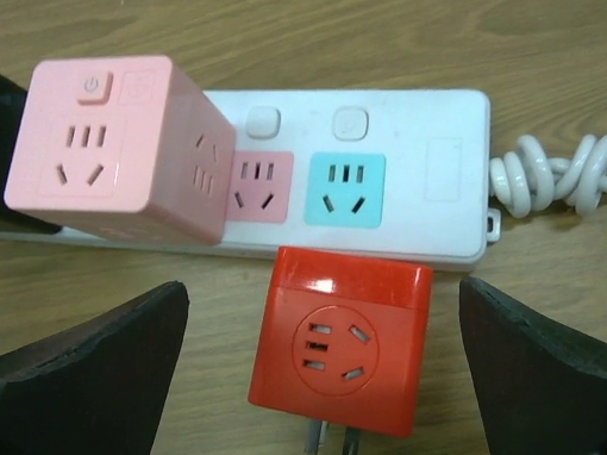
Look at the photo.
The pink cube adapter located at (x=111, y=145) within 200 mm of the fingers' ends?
yep
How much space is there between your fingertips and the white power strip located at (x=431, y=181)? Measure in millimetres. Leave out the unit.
81
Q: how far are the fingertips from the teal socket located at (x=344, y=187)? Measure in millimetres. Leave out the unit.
71
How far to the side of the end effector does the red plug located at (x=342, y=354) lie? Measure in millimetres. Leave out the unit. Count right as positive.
7
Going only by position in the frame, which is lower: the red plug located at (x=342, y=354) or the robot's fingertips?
the red plug located at (x=342, y=354)
